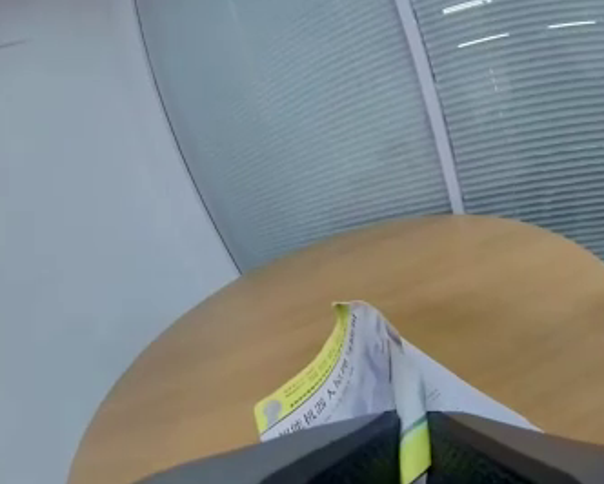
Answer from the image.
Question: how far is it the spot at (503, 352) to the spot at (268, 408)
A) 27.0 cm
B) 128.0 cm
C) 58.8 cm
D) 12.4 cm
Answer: A

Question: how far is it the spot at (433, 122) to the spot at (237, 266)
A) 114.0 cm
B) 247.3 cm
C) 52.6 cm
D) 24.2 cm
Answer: A

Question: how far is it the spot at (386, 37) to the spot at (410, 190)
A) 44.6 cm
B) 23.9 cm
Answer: A

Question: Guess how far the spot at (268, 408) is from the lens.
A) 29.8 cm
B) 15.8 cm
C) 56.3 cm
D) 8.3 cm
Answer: A

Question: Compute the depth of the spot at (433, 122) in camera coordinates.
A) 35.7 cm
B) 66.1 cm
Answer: B

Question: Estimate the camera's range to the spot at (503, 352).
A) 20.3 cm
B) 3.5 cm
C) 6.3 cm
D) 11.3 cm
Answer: A

